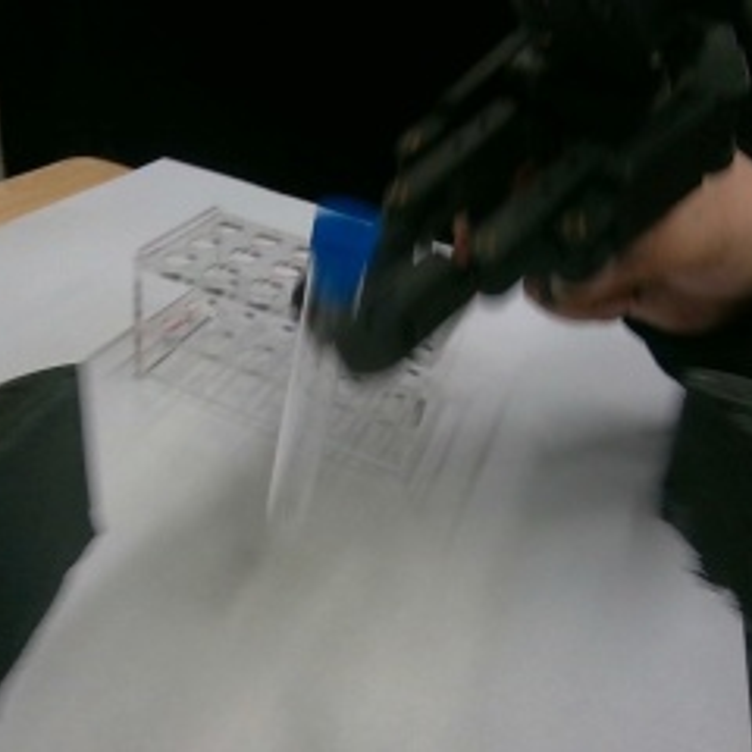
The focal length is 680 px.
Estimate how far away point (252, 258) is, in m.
0.351
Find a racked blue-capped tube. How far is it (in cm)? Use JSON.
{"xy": [343, 239], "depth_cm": 16.2}
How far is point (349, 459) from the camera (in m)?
0.337
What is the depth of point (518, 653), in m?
0.259
